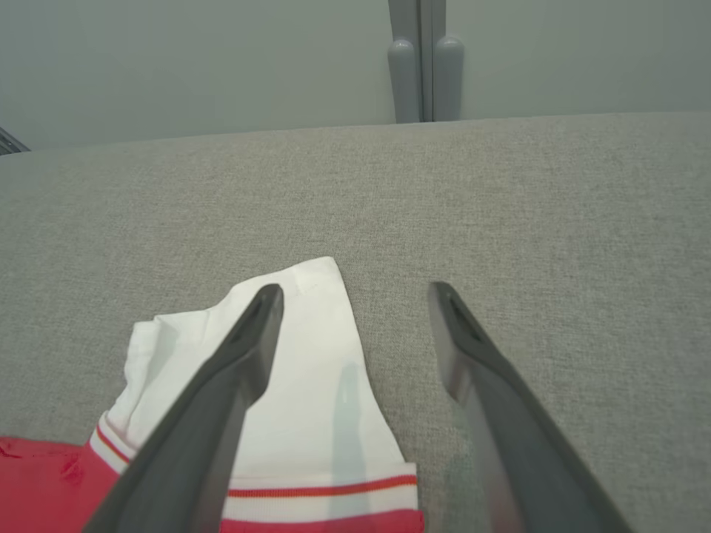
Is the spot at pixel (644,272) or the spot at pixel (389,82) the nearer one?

the spot at pixel (644,272)

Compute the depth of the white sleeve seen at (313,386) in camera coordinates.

17.5 centimetres

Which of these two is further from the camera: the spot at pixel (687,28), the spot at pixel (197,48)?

the spot at pixel (197,48)

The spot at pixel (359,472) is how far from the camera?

15.5 centimetres

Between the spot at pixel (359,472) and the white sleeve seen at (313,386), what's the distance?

4.2 centimetres

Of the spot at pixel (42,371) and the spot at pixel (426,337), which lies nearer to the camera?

the spot at pixel (426,337)

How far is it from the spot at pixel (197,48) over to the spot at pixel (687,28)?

66.8 centimetres

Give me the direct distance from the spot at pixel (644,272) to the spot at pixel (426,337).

11.2 centimetres

